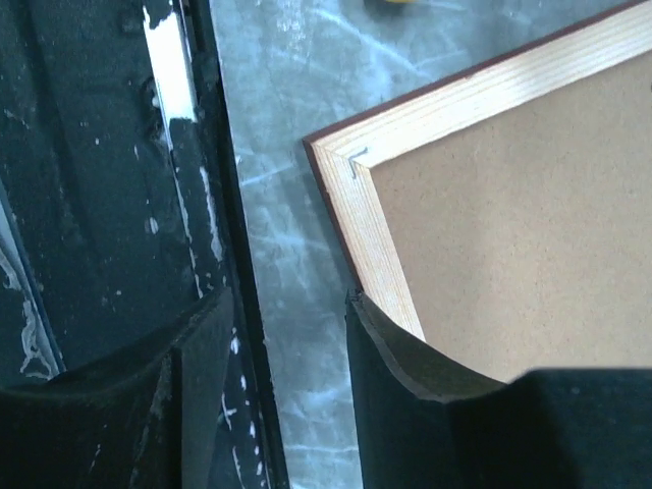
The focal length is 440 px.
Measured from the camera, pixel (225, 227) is 14.7 centimeters away.
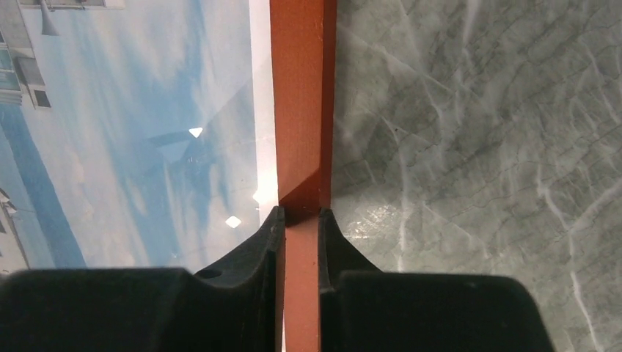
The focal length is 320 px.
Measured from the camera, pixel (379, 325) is 3.0 centimeters away.
